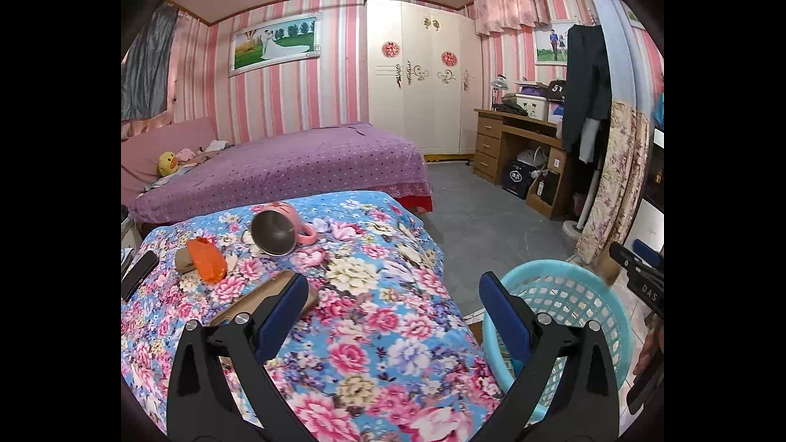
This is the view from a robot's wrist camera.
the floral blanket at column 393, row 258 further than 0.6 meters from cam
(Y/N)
N
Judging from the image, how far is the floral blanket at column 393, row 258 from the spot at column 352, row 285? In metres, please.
0.068 meters
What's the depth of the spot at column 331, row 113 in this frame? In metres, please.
2.526 meters
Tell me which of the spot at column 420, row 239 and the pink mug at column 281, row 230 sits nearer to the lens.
The pink mug at column 281, row 230
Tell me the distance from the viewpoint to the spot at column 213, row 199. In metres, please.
0.788 meters
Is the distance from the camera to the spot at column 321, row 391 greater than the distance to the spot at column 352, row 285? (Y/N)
N
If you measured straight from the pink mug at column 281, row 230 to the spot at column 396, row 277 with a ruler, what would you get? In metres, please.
0.211 meters
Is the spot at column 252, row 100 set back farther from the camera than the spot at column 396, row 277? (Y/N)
Y
